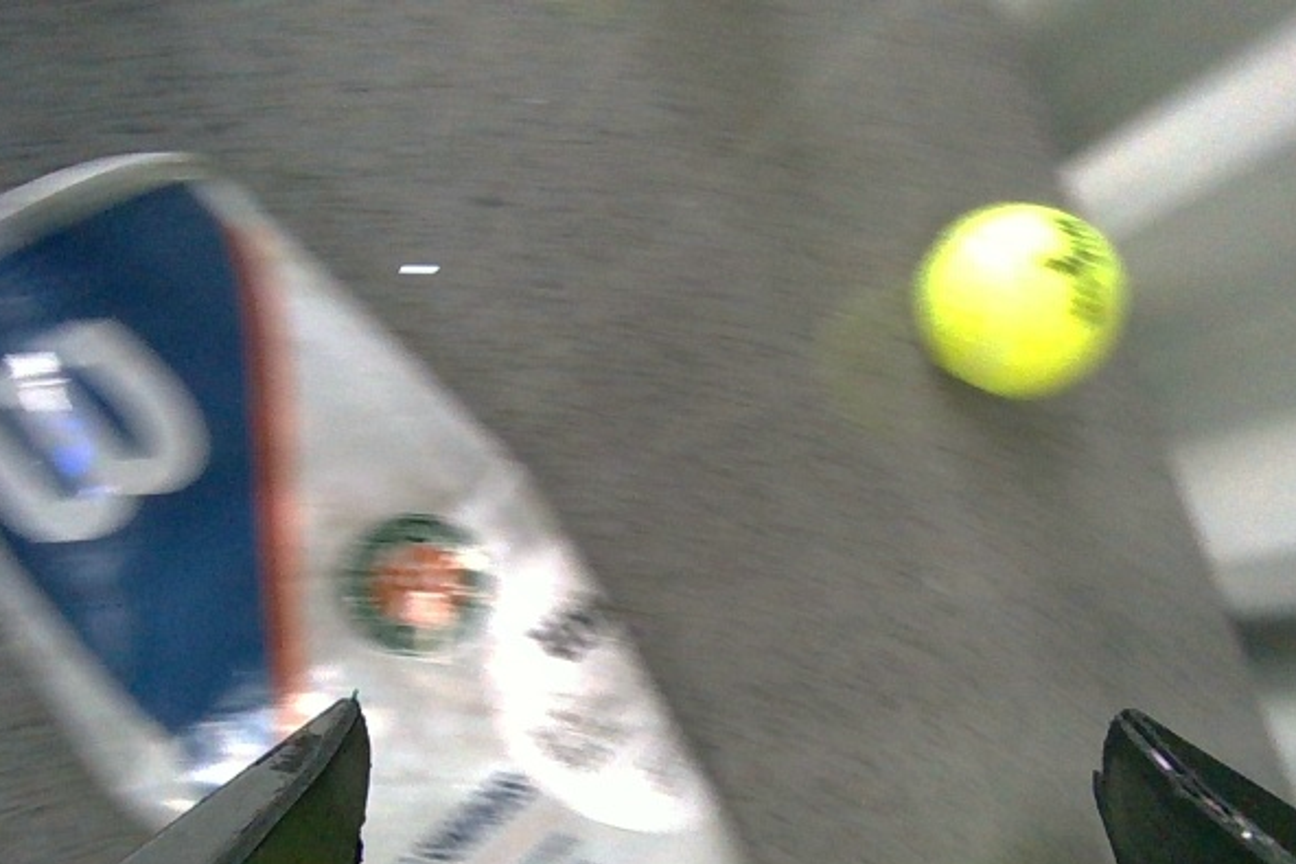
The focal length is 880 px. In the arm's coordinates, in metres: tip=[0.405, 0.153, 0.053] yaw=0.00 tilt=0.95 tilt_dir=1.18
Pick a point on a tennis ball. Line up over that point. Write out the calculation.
Tennis ball: pixel (1023, 285)
Spot straight below the gripper: (469, 772)
Error right in the image ≈ 0.177 m
Error up in the image ≈ 0.167 m
Image right, in the arm's axes = (cos(yaw), sin(yaw)) = (cos(0.00), sin(0.00)) = (1.000, 0.000)
Image up, in the arm's axes = (-sin(yaw), cos(yaw)) = (0.000, 1.000)
Move = error right * image right + error up * image up = 0.177 * (1.000, 0.000) + 0.167 * (0.000, 1.000) = (0.177, 0.167) m
Target = tip + move = (0.405, 0.153) + (0.177, 0.167) = (0.582, 0.320) m
Distance to move = sqrt(0.177^2 + 0.167^2) = 0.243 m
Lined up already (within 0.02 m)? 0.243 >= 0.02, so no
